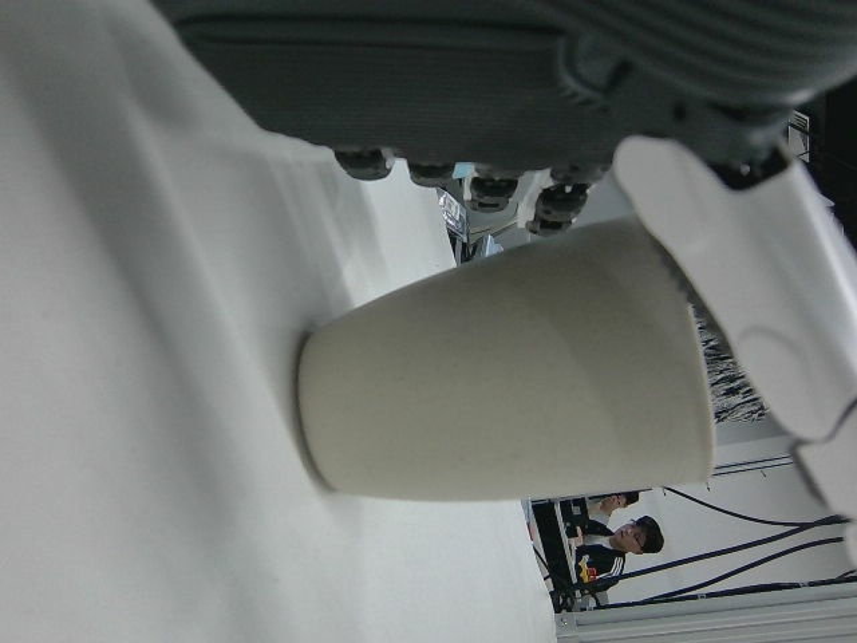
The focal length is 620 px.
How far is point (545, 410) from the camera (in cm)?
14.8
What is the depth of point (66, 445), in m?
0.098
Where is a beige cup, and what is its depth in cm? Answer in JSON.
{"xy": [537, 371], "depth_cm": 14.8}
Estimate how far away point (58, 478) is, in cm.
9.5
